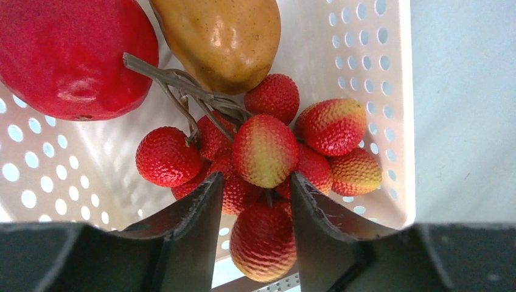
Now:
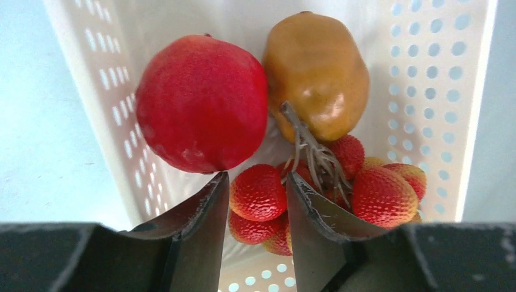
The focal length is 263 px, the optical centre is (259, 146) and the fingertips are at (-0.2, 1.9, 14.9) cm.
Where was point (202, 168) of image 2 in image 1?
[76, 114]
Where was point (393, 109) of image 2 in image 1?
[336, 42]
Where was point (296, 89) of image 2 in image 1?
[171, 15]
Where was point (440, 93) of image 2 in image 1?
[370, 7]
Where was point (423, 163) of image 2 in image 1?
[370, 102]
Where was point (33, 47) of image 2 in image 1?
out of view
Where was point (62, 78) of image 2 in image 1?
out of view
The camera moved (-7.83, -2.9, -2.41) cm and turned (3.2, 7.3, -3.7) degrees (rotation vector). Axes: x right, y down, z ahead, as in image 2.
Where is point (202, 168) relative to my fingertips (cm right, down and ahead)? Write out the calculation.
Same point in image 1: (76, 114)
Lens distortion: small
Without the rotation = (76, 114) rotated by (-3.2, -7.3, 3.7) degrees = (25, 112)
Shift in x = 25 − 202 = -177 px
Pixels from centre = 25 − 259 = -234 px
Depth = (focal length × move right − pixels from centre × move ahead) / shift = (263 × (-7.83) − (-234) × (-2.41)) / (-177) = (-2059.29 − 563.94) / (-177) = -2623.23 / (-177) = 14.8 cm
Right of the camera = (x − centre x) × depth / focal length = (202 − 259) × 14.8 / 263 = -3.2 cm
Down from the camera = (y − centre y) × depth / focal length = (168 − 146) × 14.8 / 263 = 1.2 cm
From the fingertips = (right, down, depth) − fingertips = (-3.2, 1.2, 14.8) − (-0.2, 1.9, 14.9) = (-3.0, -0.7, -0.1) cm
Is that point where the fingertips would close? maybe
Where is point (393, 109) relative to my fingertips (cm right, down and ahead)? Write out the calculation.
Same point in image 1: (336, 42)
Lens distortion: small
Without the rotation = (336, 42) rotated by (-3.2, -7.3, 3.7) degrees = (305, 65)
Shift in x = 305 − 393 = -88 px
Pixels from centre = 305 − 259 = 46 px
Depth = (focal length × move right − pixels from centre × move ahead) / shift = (263 × (-7.83) − 46 × (-2.41)) / (-88) = (-2059.29 − (-110.86)) / (-88) = -1948.43 / (-88) = 22.1 cm
Right of the camera = (x − centre x) × depth / focal length = (393 − 259) × 22.1 / 263 = 11.3 cm
Down from the camera = (y − centre y) × depth / focal length = (109 − 146) × 22.1 / 263 = -3.1 cm
From the fingertips = (right, down, depth) − fingertips = (11.3, -3.1, 22.1) − (-0.2, 1.9, 14.9) = (11.5, -5.0, 7.2) cm
Is that point where the fingertips would close? no
